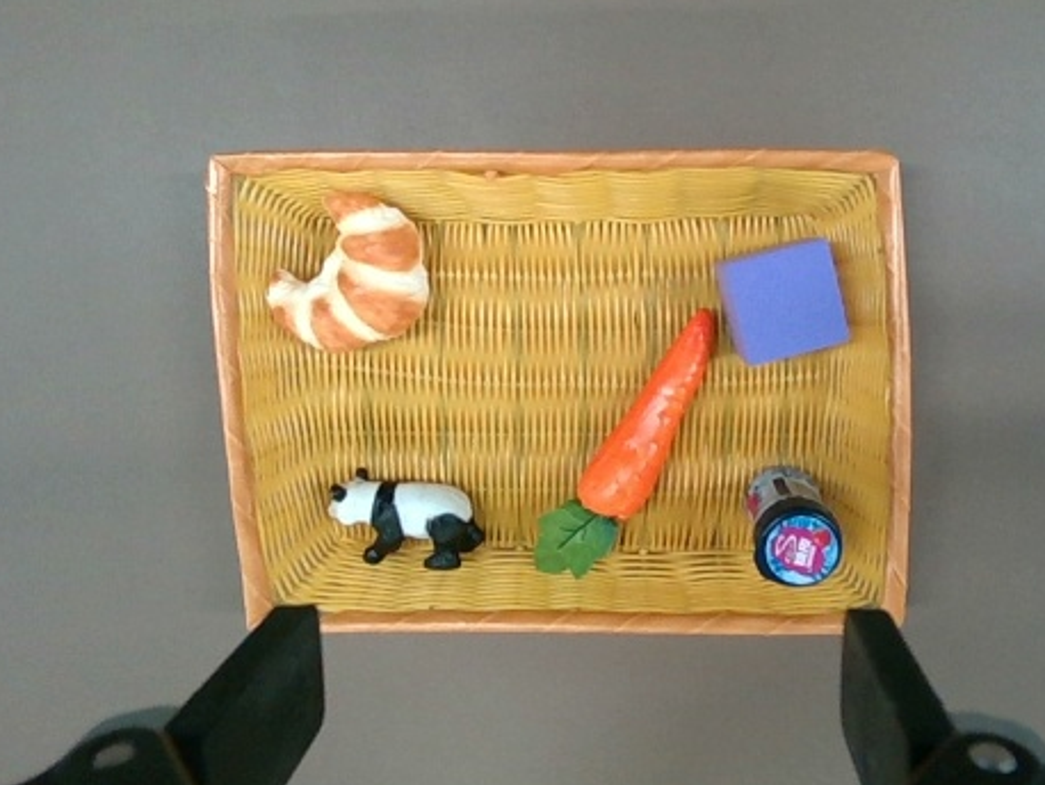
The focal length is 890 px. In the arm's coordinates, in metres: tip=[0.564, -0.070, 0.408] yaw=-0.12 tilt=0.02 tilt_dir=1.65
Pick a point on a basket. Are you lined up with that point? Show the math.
Basket: at (571, 261)
Going straight down, the gripper lands at: (625, 383)
Error right in the image ≈ -0.033 m
Error up in the image ≈ 0.080 m
Image right, in the arm's axes = (cos(yaw), sin(yaw)) = (cos(-0.12), sin(-0.12)) = (0.993, -0.120)
Image up, in the arm's axes = (-sin(yaw), cos(yaw)) = (0.120, 0.993)
Move = error right × image right + error up × image up = -0.033 × (0.993, -0.120) + 0.080 × (0.120, 0.993) = (-0.023, 0.083) m
Goal = tip + move = (0.564, -0.070) + (-0.023, 0.083) = (0.541, 0.013) m
Distance to move = √((-0.023)² + 0.083²) = 0.086 m
Lined up (within 0.02 m)? 0.086 ≥ 0.02, so no
